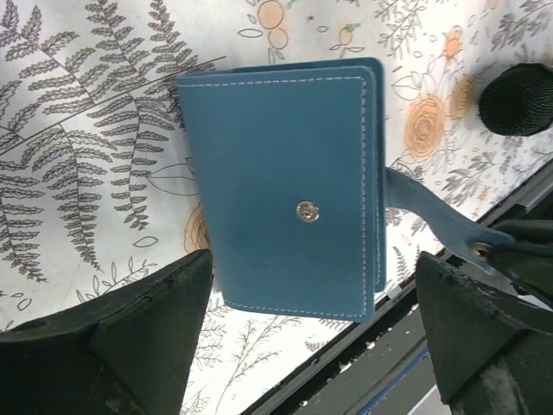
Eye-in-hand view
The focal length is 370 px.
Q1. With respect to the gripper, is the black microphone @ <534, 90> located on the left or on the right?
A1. right

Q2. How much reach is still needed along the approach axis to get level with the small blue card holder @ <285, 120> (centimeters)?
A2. 2.7 centimeters

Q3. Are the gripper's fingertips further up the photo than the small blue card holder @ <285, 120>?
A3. nope

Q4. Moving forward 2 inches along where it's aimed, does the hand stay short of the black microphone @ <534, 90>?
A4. yep

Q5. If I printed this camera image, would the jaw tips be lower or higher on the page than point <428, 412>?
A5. higher

